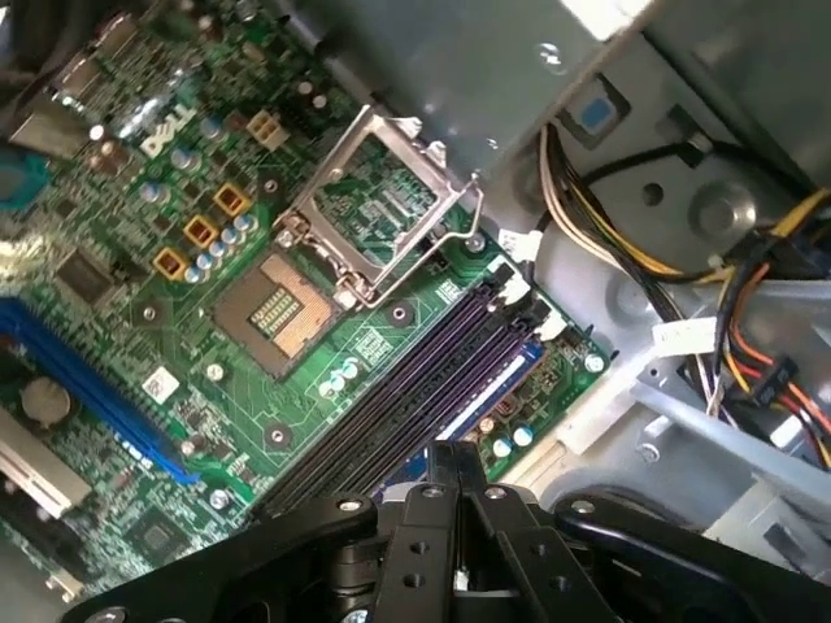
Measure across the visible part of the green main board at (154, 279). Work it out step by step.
Real size ≈ 15.5 cm
Endpoints: (52, 179), (316, 438)
Size in the image = √((316 − 52)² + (438 − 179)²) = 370 px
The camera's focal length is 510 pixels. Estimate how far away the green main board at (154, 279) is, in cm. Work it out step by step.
Depth = focal length × real size ÷ size in the image = 510 × 15.5 ÷ 370 = 21.4 cm
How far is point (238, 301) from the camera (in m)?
0.213
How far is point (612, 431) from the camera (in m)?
0.237
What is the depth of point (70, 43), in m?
0.157
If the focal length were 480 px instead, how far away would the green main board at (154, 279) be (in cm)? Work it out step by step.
Depth = focal length × real size ÷ size in the image = 480 × 15.5 ÷ 370 = 20.1 cm
